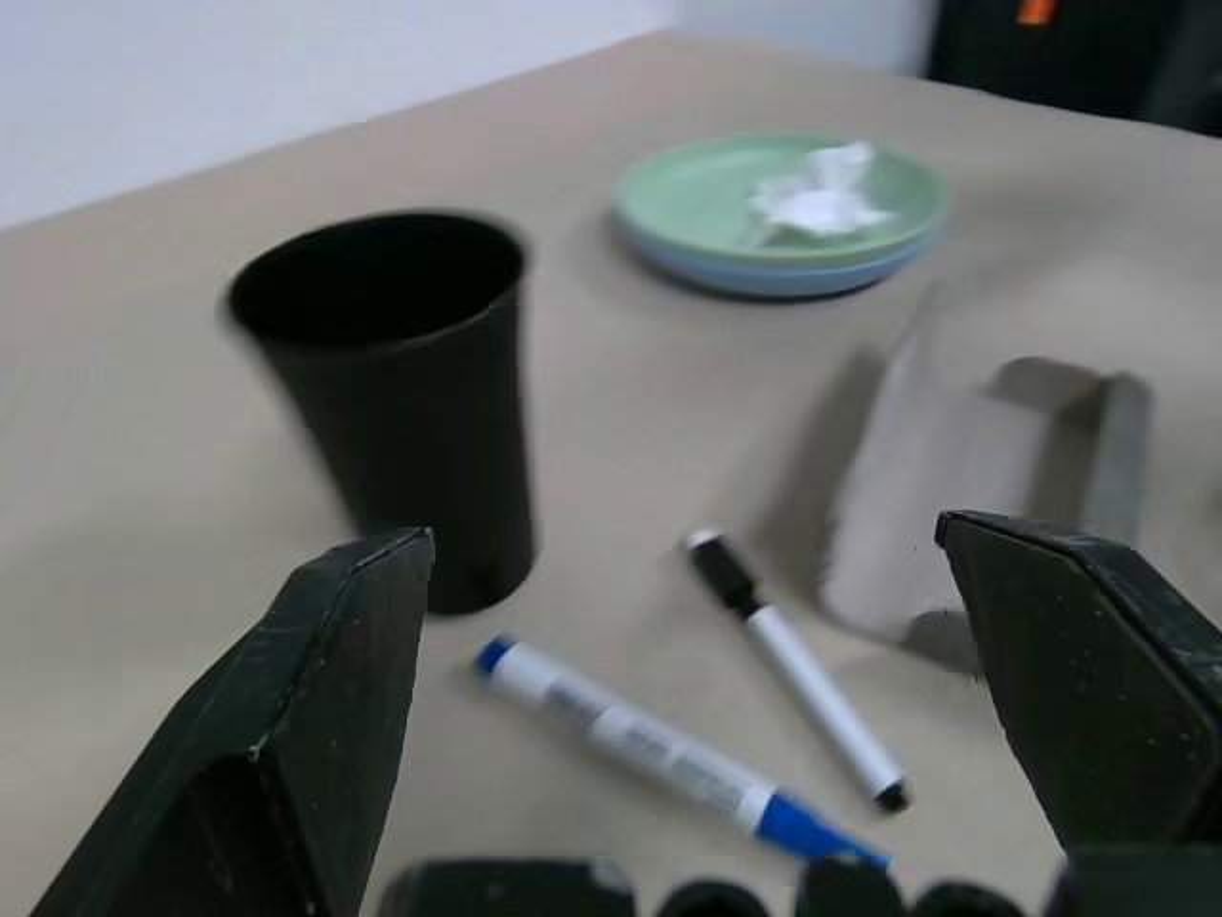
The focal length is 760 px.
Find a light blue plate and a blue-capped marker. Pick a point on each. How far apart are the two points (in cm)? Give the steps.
Light blue plate: at (766, 281), depth ≈ 38.5 cm
Blue-capped marker: at (520, 673), depth ≈ 23.2 cm
Gap in the image plane ≈ 19.1 cm
Depth gap = 38.5 - 23.2 = 15.3 cm
Straight-line distance = sqrt(gap in the image plane^2 + depth gap^2) = sqrt(19.1^2 + 15.3^2) = 24.5 cm
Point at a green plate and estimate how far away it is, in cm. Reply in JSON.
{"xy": [680, 195], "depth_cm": 46.2}
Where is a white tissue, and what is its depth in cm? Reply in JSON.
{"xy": [816, 201], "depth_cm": 43.7}
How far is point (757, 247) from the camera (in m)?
0.419
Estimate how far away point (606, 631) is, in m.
0.252
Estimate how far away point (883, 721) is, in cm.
22.9
